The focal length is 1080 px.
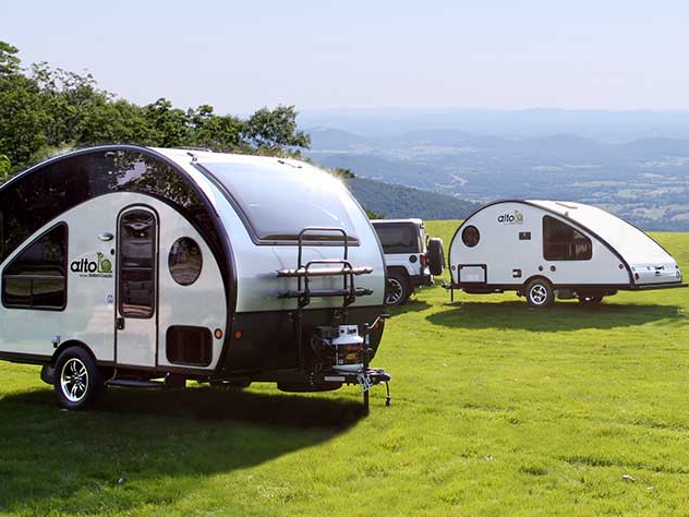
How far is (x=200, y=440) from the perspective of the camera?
10.5 meters

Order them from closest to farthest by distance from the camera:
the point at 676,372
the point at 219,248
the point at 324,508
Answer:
the point at 324,508 → the point at 219,248 → the point at 676,372

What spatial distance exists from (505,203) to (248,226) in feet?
52.7

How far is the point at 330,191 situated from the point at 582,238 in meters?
13.9

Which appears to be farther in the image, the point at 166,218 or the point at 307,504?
the point at 166,218

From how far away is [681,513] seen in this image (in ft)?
26.2

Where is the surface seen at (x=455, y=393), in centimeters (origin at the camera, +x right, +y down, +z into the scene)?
(134, 163, 1320)

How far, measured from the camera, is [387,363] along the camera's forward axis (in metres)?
16.4

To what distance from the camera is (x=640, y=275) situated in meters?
24.7

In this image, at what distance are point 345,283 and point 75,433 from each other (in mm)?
3167

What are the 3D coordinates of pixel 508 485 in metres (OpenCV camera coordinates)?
(1.32, 1.83, 8.80)

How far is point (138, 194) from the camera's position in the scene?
11421 mm

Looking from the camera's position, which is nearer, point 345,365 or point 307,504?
point 307,504

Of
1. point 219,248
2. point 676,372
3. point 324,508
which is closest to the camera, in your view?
point 324,508

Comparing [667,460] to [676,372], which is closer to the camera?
[667,460]

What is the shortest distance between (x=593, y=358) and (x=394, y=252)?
415 inches

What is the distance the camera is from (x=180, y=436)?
10.7 meters

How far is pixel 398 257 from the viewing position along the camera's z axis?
27.0 m

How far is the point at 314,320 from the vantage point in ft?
36.9

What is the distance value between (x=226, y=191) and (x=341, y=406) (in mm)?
2972

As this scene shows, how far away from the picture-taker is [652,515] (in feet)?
26.0

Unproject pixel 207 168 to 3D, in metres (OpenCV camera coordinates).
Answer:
(-1.43, -0.94, 11.31)

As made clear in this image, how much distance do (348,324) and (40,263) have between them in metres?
3.66
